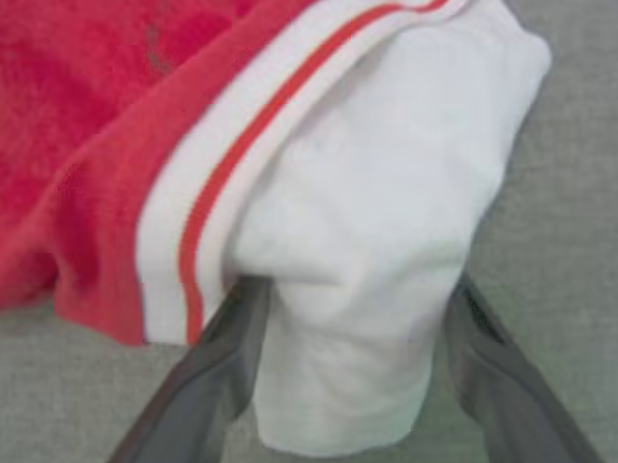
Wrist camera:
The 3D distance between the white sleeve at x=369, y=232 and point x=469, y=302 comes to 2.5 cm.
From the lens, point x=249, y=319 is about 9.1 cm away.
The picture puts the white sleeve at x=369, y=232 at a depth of 9.4 cm.
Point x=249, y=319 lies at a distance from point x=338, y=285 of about 2.0 cm.
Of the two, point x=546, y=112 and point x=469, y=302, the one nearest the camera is point x=469, y=302.
